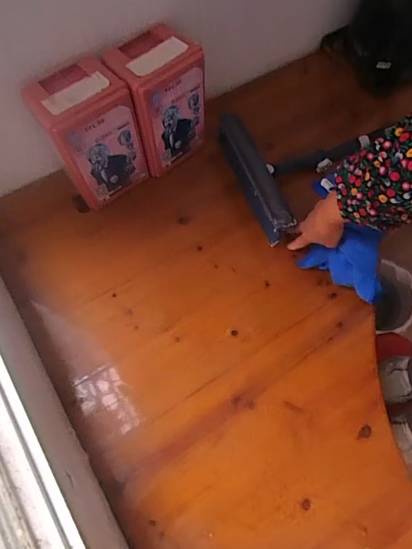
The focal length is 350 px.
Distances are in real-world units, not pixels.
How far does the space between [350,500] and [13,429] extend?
0.482m

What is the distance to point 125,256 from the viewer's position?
660 millimetres

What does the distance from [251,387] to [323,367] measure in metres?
0.127

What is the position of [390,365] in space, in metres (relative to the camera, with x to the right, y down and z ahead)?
(0.430, 0.212, 0.824)

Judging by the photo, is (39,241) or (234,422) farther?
(39,241)

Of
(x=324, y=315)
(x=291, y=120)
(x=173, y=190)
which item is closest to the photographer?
(x=324, y=315)

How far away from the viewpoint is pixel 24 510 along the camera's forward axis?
0.414 metres

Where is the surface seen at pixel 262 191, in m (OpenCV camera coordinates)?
(0.102, -0.151, 0.643)

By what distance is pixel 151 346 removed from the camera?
0.602 m

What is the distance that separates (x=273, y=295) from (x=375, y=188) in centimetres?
29.4

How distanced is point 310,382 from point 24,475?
427 millimetres

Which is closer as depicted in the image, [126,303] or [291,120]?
[126,303]

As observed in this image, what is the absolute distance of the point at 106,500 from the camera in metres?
0.518

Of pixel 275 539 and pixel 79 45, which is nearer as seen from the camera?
pixel 275 539

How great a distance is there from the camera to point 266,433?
559 mm

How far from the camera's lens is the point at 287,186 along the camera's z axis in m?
0.728

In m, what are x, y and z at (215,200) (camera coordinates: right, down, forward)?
(0.019, -0.150, 0.719)

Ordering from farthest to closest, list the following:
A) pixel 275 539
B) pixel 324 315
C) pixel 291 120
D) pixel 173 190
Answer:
pixel 291 120 → pixel 173 190 → pixel 324 315 → pixel 275 539

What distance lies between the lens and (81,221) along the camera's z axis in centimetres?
67.8

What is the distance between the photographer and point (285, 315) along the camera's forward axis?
0.629m

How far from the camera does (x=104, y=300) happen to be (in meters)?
0.634

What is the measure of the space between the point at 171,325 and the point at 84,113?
0.359 meters

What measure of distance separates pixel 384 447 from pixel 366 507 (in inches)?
3.56
